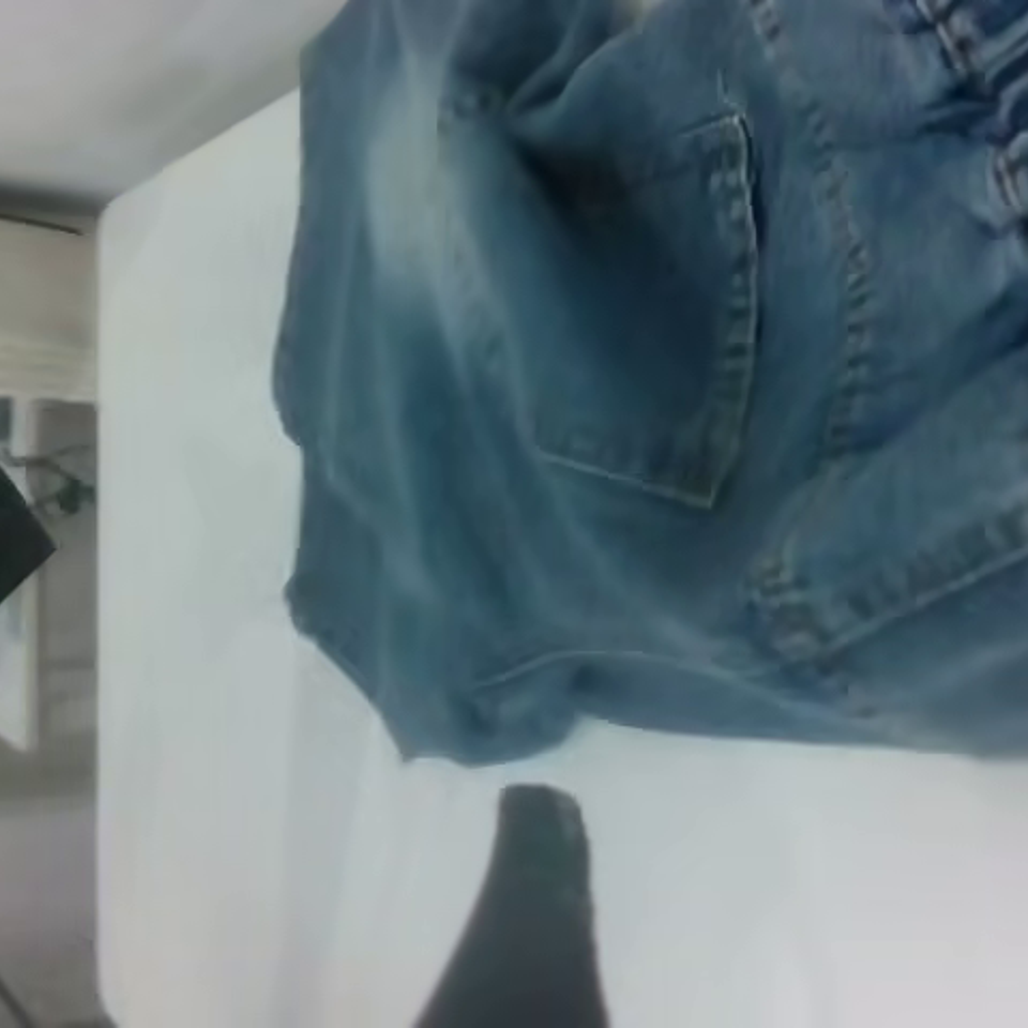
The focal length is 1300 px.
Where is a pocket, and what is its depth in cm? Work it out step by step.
Pixel: (639, 375)
Edges: (552, 295), (756, 315)
Apparent size = sqrt((756 - 552)^2 + (315 - 295)^2) = 205 px
Physical size ≈ 5.5 cm
Depth = focal length * physical size / apparent size = 1300 * 5.5 / 205 = 34.9 cm
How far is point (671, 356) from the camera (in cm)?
35.6
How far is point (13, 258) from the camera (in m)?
1.089
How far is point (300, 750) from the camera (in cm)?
65.3
